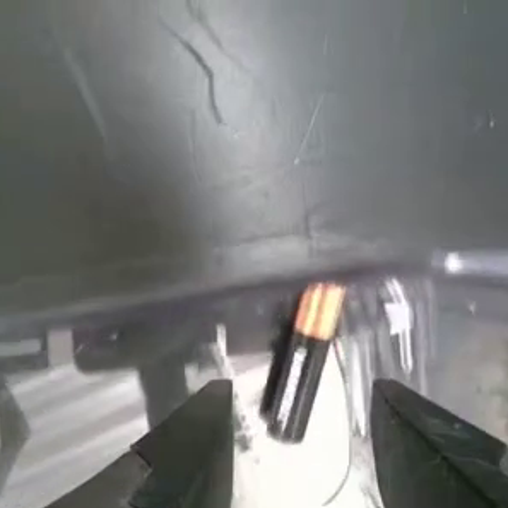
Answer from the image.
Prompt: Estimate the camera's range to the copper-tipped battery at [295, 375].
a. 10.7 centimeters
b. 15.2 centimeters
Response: b

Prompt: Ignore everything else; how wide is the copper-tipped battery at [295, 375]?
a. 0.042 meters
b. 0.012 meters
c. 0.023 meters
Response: b

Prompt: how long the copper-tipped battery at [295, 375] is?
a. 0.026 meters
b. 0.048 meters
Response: b

